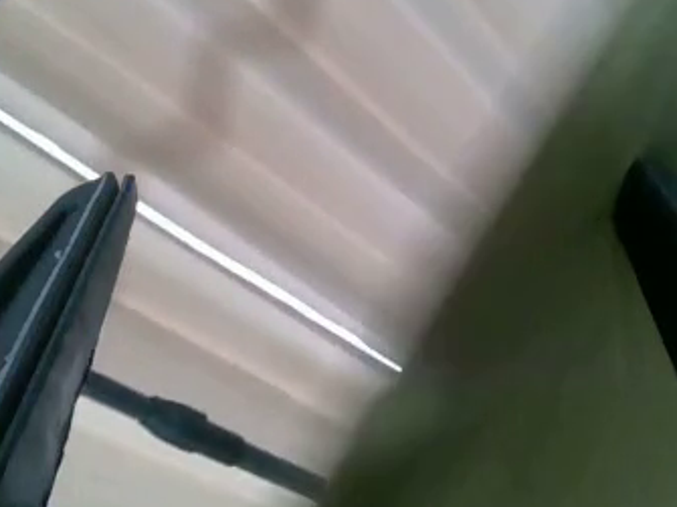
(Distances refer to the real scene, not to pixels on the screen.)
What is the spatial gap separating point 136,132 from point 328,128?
21.2 centimetres

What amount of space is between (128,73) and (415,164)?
1.188 ft

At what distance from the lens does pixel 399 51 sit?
29.37 inches

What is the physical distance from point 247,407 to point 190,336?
14.1cm

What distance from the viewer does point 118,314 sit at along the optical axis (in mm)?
707

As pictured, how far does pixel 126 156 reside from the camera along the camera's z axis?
641mm

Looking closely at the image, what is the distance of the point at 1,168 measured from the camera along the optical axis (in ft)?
1.923

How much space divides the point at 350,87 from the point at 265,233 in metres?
0.190

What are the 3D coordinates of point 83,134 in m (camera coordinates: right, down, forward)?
(-0.243, -0.114, 0.615)

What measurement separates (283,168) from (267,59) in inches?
4.77

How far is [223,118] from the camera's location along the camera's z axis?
67.4cm

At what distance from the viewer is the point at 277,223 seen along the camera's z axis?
2.470ft

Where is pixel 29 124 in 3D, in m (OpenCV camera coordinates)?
(-0.284, -0.119, 0.590)

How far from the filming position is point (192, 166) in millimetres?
677

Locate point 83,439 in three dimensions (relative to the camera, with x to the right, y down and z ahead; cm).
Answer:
(-28.2, 20.5, 72.9)

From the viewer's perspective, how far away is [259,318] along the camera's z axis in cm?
79.0

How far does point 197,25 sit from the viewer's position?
625 mm

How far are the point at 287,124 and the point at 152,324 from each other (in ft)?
0.874
